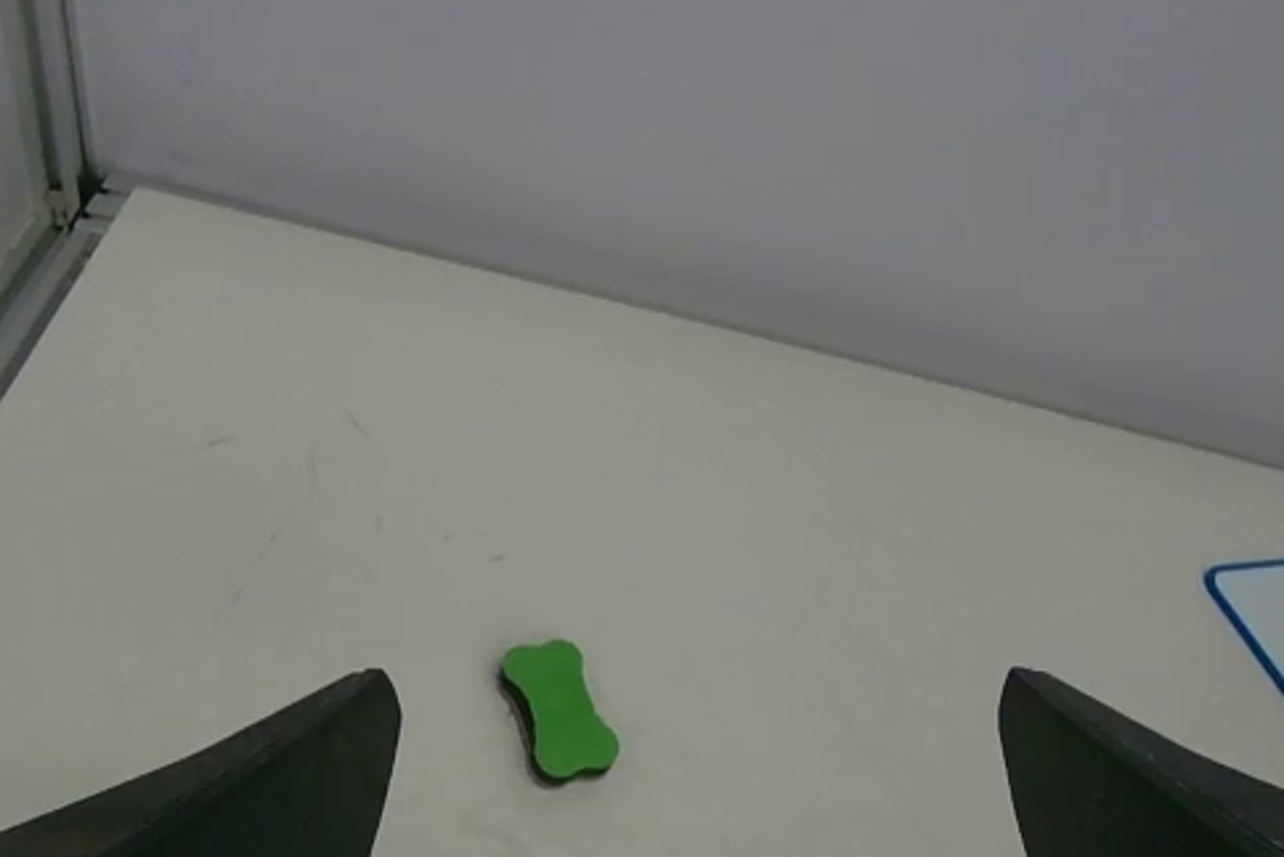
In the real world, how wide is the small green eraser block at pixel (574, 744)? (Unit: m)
0.035
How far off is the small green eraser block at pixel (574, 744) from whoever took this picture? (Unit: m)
0.484
